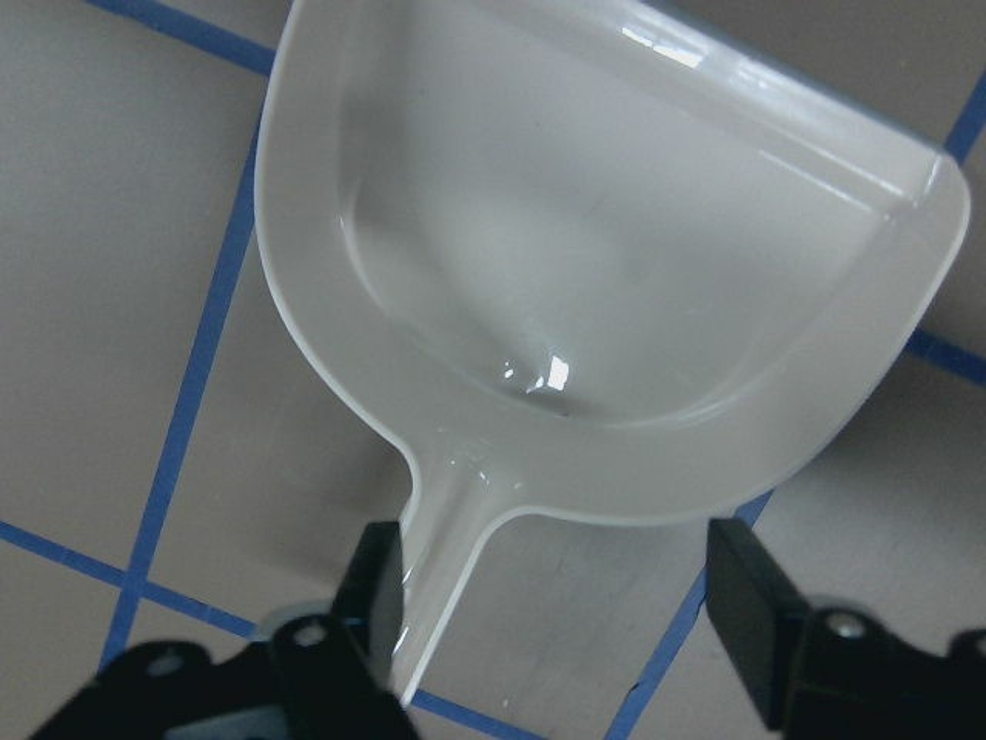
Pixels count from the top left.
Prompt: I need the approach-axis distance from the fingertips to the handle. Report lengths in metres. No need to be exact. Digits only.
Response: 0.08

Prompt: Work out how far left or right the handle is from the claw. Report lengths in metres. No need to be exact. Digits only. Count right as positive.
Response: -0.03

